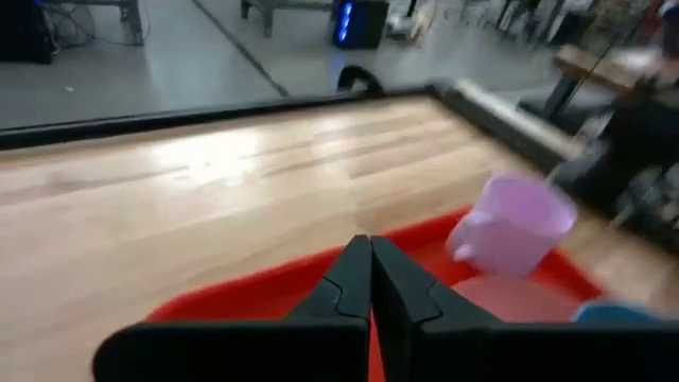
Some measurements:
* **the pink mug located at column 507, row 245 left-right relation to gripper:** right
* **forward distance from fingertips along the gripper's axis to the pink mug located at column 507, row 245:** 7.4 in
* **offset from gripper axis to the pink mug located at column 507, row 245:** right by 5.7 in; down by 3.9 in
